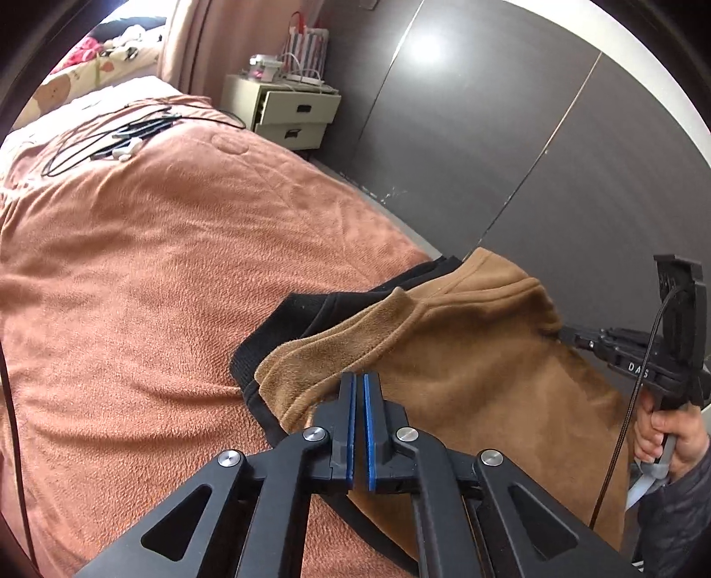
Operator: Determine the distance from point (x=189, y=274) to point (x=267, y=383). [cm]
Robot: They're about 11.8 centimetres apart.
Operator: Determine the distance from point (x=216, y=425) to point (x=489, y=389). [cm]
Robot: They're about 17.6 centimetres apart.
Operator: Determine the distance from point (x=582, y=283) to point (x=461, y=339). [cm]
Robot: They're about 95.3 centimetres apart.
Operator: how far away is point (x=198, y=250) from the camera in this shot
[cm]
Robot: Close to 18.8 centimetres.
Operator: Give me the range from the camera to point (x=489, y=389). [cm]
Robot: Maybe 17.0 centimetres.
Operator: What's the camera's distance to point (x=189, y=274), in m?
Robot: Roughly 0.174 metres from the viewpoint.
